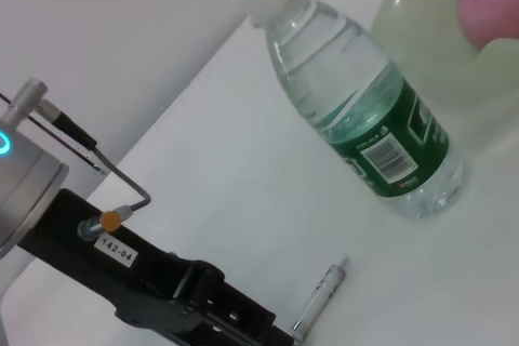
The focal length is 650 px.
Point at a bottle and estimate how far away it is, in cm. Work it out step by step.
Pixel: (342, 82)
Opposite edges: (308, 122), (386, 55)
Size in pixels = √((386 - 308)² + (122 - 55)²) = 103 px
Physical size ≈ 5.7 cm
Distance from the camera = focal length · physical size / size in pixels = 650 · 5.7 / 103 = 36.0 cm
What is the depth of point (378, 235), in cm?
43.4
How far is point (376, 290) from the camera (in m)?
0.40
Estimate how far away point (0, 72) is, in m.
0.78
